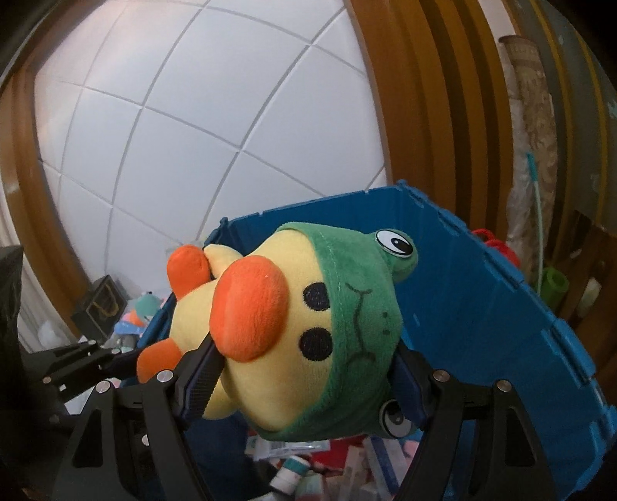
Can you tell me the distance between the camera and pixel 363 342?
0.086 metres

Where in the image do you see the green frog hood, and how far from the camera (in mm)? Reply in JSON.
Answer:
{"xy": [358, 315], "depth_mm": 88}

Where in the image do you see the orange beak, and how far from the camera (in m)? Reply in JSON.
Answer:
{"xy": [251, 308], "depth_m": 0.087}

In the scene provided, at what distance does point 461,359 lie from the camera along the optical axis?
0.251 meters

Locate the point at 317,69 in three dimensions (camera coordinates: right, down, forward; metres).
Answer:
(0.042, -0.587, 0.546)

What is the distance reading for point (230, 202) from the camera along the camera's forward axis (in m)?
0.764

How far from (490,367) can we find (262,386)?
0.252 metres

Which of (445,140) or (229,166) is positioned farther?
(229,166)

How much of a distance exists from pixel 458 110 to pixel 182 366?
31.29 inches

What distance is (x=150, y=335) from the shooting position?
214mm

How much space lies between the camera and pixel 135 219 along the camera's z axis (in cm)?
76.8

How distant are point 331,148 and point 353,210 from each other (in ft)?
1.020

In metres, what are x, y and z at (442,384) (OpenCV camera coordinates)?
(0.048, 0.042, 0.064)

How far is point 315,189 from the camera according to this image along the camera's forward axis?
2.468 ft

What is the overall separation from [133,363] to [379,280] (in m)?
0.165

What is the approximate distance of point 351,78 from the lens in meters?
0.560

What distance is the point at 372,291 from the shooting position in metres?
0.096

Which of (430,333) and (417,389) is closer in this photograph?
(417,389)
